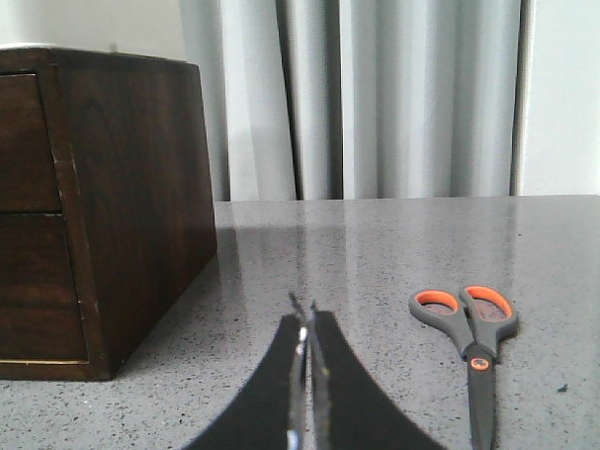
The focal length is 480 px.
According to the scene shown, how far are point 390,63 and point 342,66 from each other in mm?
76

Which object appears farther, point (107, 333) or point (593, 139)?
point (593, 139)

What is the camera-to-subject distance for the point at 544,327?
0.358 metres

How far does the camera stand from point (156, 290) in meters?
0.392

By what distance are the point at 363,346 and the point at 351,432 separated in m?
0.287

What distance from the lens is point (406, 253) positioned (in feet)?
1.711

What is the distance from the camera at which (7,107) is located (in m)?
0.270

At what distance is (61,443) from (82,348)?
0.207 ft

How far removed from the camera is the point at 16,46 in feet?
0.849

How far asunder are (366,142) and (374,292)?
359mm

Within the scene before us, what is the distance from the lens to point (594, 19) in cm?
64.0

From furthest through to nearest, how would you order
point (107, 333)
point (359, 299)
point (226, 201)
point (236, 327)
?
point (226, 201)
point (359, 299)
point (236, 327)
point (107, 333)

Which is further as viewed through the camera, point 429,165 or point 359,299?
point 429,165

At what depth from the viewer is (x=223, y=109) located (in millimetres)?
761

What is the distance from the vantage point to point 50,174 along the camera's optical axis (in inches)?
11.05

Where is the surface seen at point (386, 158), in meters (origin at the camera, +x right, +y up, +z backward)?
(0.138, 0.105, -0.761)

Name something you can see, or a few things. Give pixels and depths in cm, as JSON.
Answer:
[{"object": "chest", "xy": [136, 207], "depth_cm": 35.5}, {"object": "scissors", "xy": [474, 336], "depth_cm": 33.8}]

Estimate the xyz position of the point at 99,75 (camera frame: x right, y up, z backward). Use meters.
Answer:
(-0.125, 0.093, -0.304)
